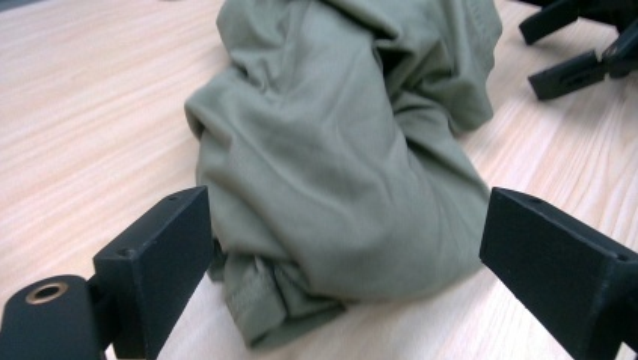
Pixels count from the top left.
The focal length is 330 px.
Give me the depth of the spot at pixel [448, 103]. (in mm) 203 mm
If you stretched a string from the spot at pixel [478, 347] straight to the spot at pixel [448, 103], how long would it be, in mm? 137 mm
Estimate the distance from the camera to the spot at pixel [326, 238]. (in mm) 128 mm
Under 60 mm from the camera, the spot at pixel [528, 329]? No
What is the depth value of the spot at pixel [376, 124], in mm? 154 mm
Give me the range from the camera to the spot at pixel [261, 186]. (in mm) 140 mm
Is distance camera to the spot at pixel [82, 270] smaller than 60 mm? No
